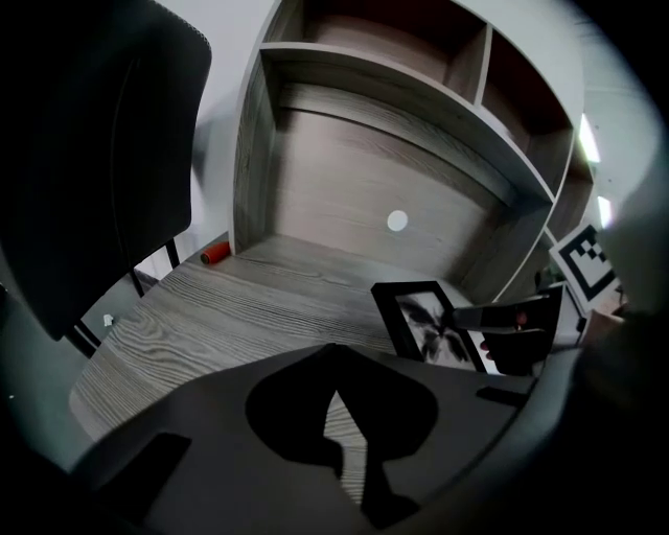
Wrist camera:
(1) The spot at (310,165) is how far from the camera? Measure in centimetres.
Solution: 29.1 cm
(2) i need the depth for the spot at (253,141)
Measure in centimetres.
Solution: 19.8 cm
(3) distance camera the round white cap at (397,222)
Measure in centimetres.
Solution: 34.8 cm
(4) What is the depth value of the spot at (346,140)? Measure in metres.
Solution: 0.261 m
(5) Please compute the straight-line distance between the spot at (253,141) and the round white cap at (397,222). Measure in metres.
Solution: 0.331 m
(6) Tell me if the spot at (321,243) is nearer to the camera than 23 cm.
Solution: No
